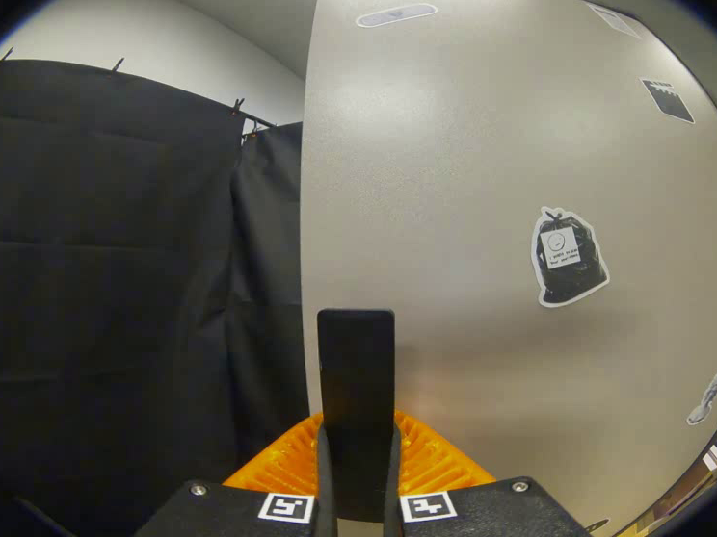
[request] Could you work out the distance between the point at 229,214 and the point at 285,227? [cm]
[reply] 27.0 cm
[request] Check: the point at 385,401 nearer than 6 cm to camera? (yes/no)
[reply] no
[request] Distance of the point at 545,445 from the lens? [cm]
[reply] 12.1 cm
[request] Check: the point at 415,335 nearer than 6.1 cm to camera? (yes/no)
[reply] no
[request] Say the depth of the point at 262,476. [cm]
[reply] 7.5 cm
[request] How far away does the point at 229,214 sit from the point where this was shot? [cm]
[reply] 99.7 cm
[request] What distance is the point at 285,227 from the camera at? [cm]
[reply] 88.6 cm
